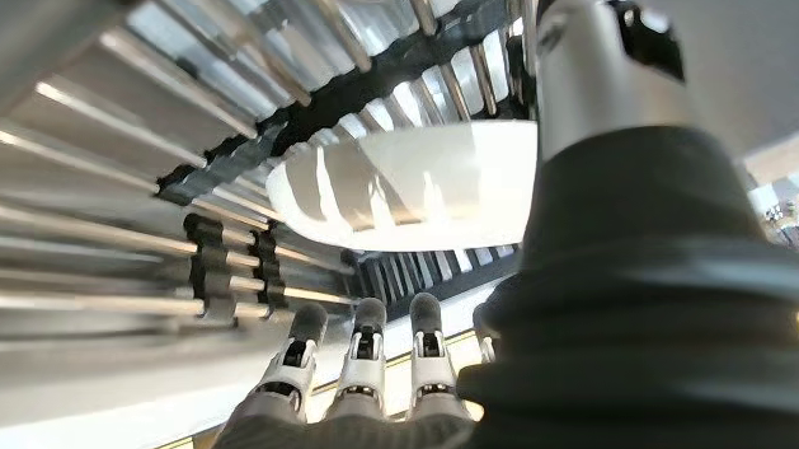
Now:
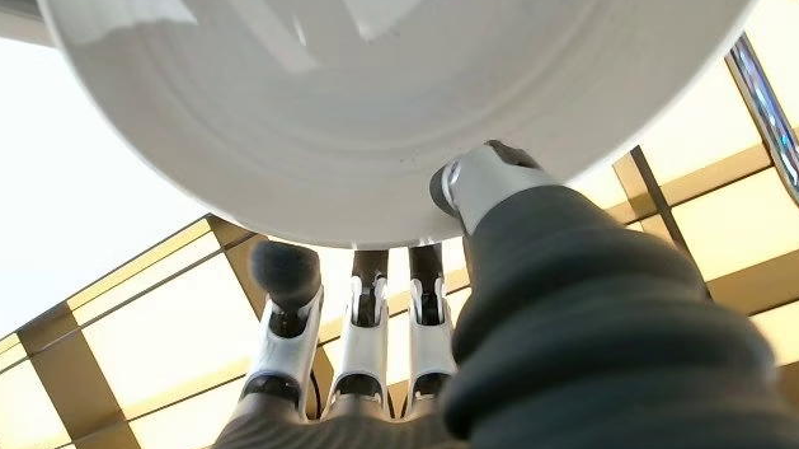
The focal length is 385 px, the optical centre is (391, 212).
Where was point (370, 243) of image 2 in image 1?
moved
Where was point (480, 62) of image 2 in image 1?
out of view
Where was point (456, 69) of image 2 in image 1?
out of view
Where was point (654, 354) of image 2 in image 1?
on the gripper
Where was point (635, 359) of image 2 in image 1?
on the gripper
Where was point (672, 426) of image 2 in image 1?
on the gripper
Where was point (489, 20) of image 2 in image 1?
out of view
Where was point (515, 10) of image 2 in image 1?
out of view
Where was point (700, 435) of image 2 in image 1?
on the gripper
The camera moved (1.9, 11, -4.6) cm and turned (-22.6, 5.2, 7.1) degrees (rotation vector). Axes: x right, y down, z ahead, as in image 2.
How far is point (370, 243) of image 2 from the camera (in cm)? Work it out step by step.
Match in image 1: it moved, so can't triangulate
Estimated depth ≈ 11.6 cm
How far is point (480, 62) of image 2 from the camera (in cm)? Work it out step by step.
Match in image 1: out of view, so can't triangulate
Estimated depth ≈ 13.1 cm
